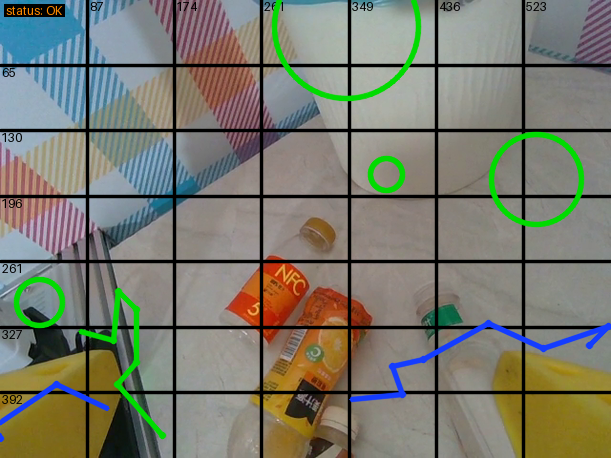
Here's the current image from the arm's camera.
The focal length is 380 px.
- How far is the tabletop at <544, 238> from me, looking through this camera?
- 0.382 meters
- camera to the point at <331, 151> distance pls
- 0.565 meters
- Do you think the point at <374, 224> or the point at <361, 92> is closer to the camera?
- the point at <361, 92>
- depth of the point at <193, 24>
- 0.518 meters
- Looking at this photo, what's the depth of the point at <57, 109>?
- 0.497 meters
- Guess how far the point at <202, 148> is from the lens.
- 0.636 meters
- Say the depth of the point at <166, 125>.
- 0.583 meters
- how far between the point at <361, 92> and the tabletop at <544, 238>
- 0.240 meters
